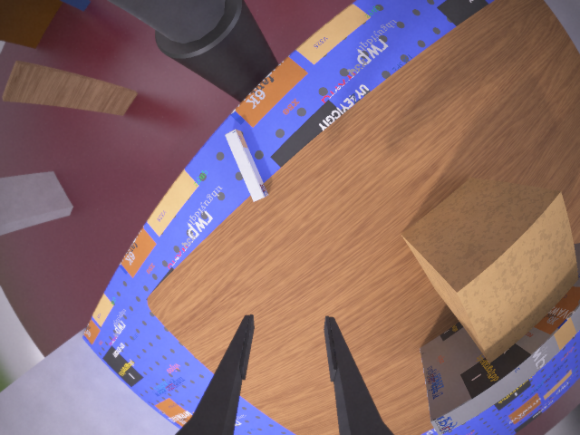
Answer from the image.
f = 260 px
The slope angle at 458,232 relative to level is 90°.
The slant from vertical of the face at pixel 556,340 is 62°.
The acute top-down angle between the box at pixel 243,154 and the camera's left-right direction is 66°.
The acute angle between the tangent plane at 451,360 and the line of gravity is 28°.
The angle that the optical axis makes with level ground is 76°.
